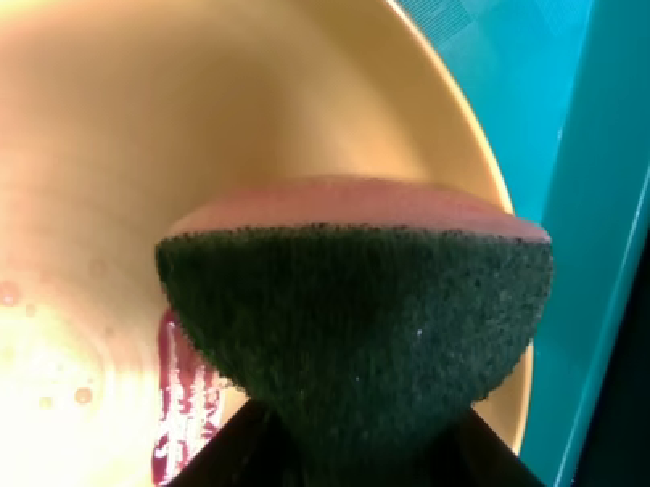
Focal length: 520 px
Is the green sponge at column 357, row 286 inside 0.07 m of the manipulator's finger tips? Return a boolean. True
